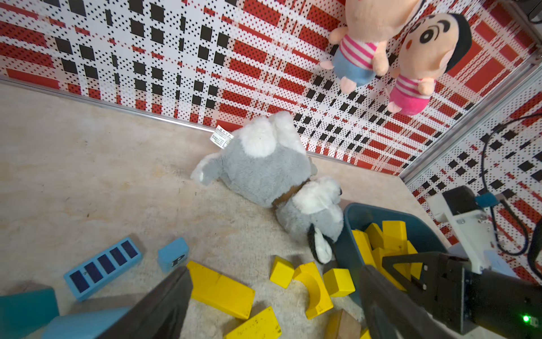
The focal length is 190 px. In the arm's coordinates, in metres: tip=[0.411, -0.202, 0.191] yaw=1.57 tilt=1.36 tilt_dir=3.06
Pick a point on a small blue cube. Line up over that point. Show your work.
Small blue cube: at (173, 258)
Going straight down, the gripper lands: below the picture
Gap right in the picture ≈ -0.061 m
Gap up in the picture ≈ 0.065 m
Picture right, in the arm's axes = (cos(yaw), sin(yaw)) = (cos(1.57), sin(1.57)) = (0.001, 1.000)
Picture up, in the arm's axes = (-sin(yaw), cos(yaw)) = (-1.000, 0.001)
Move = gap right × picture right + gap up × picture up = -0.061 × (0.001, 1.000) + 0.065 × (-1.000, 0.001) = (-0.065, -0.061) m
New position = tip + move = (0.411, -0.202) + (-0.065, -0.061) = (0.346, -0.263) m
Distance to move = √((-0.065)² + (-0.061)²) = 0.089 m
Already lined up (within 0.02 m)? 0.089 ≥ 0.02, so no
